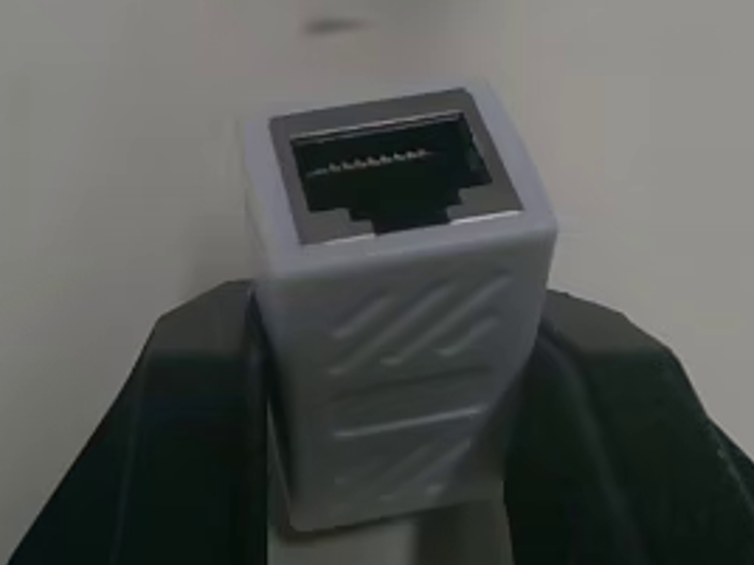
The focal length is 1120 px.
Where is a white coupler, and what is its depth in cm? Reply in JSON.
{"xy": [403, 282], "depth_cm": 7.9}
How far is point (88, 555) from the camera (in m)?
0.065
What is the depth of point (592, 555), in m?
0.069
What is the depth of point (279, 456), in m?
0.095
